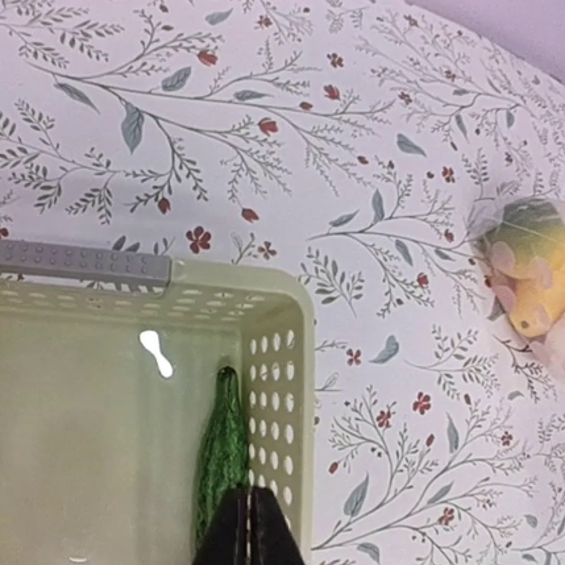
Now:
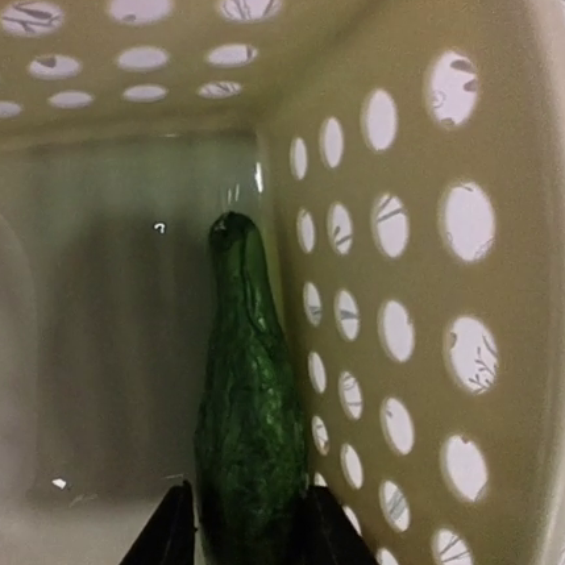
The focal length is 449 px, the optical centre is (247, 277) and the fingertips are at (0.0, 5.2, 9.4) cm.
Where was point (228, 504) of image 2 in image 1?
[211, 475]
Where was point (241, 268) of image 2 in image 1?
[228, 387]
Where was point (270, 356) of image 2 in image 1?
[235, 420]
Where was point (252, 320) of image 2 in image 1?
[230, 407]
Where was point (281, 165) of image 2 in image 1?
[246, 347]
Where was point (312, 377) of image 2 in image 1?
[250, 427]
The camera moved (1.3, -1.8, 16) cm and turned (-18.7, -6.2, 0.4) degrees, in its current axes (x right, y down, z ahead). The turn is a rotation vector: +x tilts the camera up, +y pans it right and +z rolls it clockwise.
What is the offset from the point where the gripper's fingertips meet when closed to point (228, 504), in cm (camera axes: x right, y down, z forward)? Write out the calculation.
Match in image 1: (211, 475)
Lens distortion: significant, but it mostly cancels in the depth
Without the rotation = (211, 475) rotated by (18.7, 6.2, -0.4) degrees = (262, 317)
Parallax in y = 317 − 504 = -187 px
Pixels from centre = 317 − 277 = 40 px
Depth = (focal length × move down − pixels from centre × move ahead) ÷ parallax = (449 × (-1.8) − 40 × 16) ÷ (-187) = (-808.2 − 640) ÷ (-187) = -1448.2 ÷ (-187) = 7.7 cm
Right of the camera ≈ -0.4 cm
Down from the camera ≈ 4.3 cm
Offset = (right, down, depth) − fingertips = (-0.4, 4.3, 7.7) − (0.0, 5.2, 9.4) = (-0.4, -0.9, -1.7) cm
If I closed now, would that point be between the fingertips? maybe
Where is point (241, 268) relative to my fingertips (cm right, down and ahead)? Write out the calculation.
Match in image 1: (228, 387)
Lens distortion: too large to triangulate
Estimated depth ≈ 8.8 cm
Right of the camera = (x − centre x) × depth ÷ focal length = (241 − 247) × 8.8 ÷ 449 = -0.1 cm
Down from the camera = (y − centre y) × depth ÷ focal length = (268 − 277) × 8.8 ÷ 449 = -0.2 cm
Offset = (right, down, depth) − fingertips = (-0.1, -0.2, 8.8) − (0.0, 5.2, 9.4) = (-0.1, -5.4, -0.6) cm
If I closed now, would that point be between the fingertips? no
